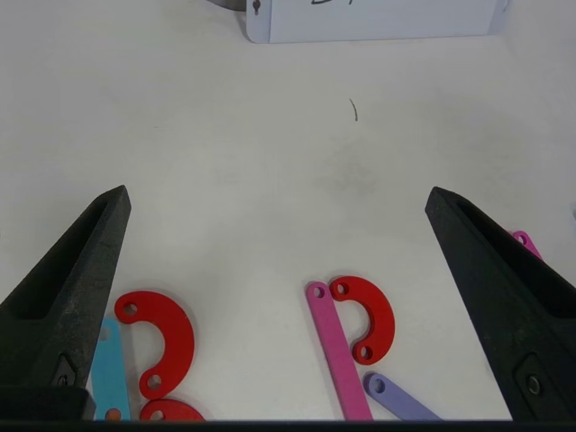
| camera-to-pixel <515, 194> distance (mm) | 420 |
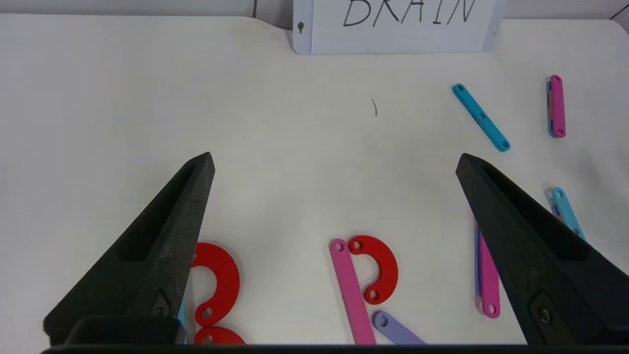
| camera-to-pixel <354, 48> distance (mm) | 436 |
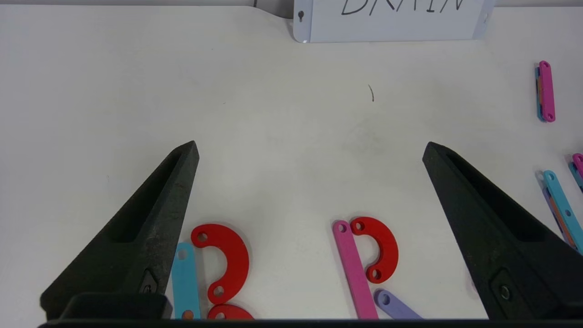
| camera-to-pixel <401, 299> distance (mm) | 300 |
